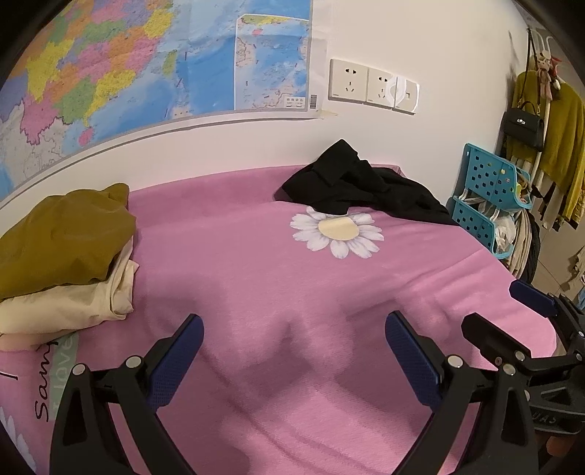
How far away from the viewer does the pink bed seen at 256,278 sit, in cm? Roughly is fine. 23 cm
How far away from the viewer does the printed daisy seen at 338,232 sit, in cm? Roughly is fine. 30 cm
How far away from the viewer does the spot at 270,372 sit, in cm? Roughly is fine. 16 cm
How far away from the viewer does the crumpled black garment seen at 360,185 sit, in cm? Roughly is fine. 34 cm
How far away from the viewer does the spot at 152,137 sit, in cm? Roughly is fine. 24 cm
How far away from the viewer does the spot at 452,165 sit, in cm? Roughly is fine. 50 cm
